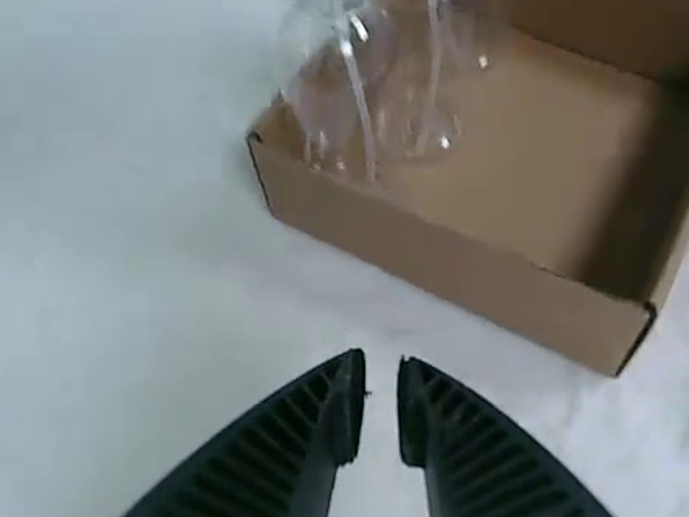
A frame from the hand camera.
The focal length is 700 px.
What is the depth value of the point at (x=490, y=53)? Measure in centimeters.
39.4 centimeters

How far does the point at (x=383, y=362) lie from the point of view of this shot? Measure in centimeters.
31.0 centimeters

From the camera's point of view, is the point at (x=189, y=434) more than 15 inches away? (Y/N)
N

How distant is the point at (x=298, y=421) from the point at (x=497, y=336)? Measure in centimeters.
21.2 centimeters

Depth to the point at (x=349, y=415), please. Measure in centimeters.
12.7 centimeters

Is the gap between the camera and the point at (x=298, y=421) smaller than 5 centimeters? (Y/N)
N

